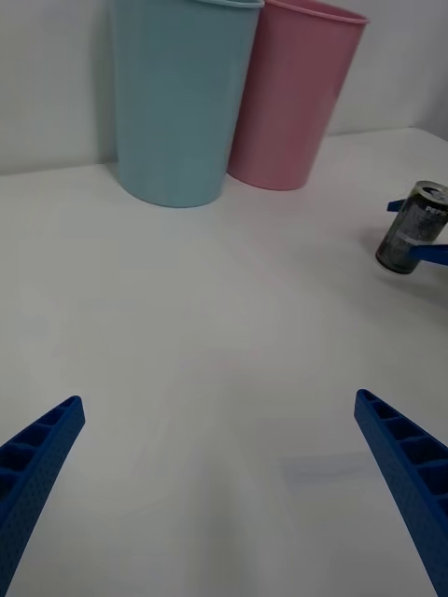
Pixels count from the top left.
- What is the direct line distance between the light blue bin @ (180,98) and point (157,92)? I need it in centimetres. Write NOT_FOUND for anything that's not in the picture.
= 2.4
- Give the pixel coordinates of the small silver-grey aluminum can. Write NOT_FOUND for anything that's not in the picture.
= (411,241)
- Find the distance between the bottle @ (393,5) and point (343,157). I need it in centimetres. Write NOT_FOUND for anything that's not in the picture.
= NOT_FOUND
